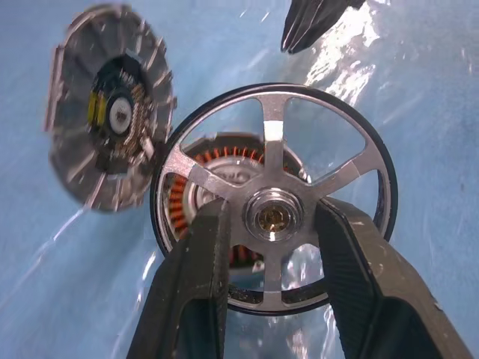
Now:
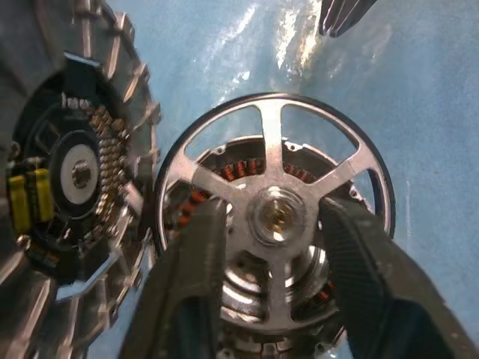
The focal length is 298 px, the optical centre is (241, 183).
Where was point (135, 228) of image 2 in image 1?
[146, 167]
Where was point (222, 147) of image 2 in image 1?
[216, 134]
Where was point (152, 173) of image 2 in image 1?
[163, 139]
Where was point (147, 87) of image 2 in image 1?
[169, 84]
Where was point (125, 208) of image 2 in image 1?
[142, 153]
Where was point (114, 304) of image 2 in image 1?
[123, 204]
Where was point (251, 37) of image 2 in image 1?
[256, 72]
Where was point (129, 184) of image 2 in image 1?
[148, 139]
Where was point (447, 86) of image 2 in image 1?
[397, 122]
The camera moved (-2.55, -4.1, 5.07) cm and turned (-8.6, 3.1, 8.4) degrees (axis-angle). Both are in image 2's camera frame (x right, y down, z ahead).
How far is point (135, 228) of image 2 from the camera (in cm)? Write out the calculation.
Same point in image 1: (146, 167)
Lens distortion: small
Corrected for the turn = (146, 167) rotated by (8.6, -3.1, -8.4) degrees = (122, 137)
Parallax in y = 137 - 228 = -91 px
Pixels from centre = 137 - 183 = -46 px
Depth = (focal length * move down - pixels from centre * move ahead) / parallax = (298 * (-4.1) - (-46) * 5.07) / (-91) = (-1221.8 - (-233.22)) / (-91) = -988.58 / (-91) = 10.9 cm
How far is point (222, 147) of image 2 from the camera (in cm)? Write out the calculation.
Same point in image 1: (216, 134)
Lens distortion: small
Corrected for the turn = (216, 134) rotated by (8.6, -3.1, -8.4) degrees = (188, 92)
Parallax in y = 92 - 147 = -55 px
Pixels from centre = 92 - 183 = -91 px
Depth = (focal length * move down - pixels from centre * move ahead) / parallax = (298 * (-4.1) - (-91) * 5.07) / (-55) = (-1221.8 - (-461.37)) / (-55) = -760.43 / (-55) = 13.8 cm
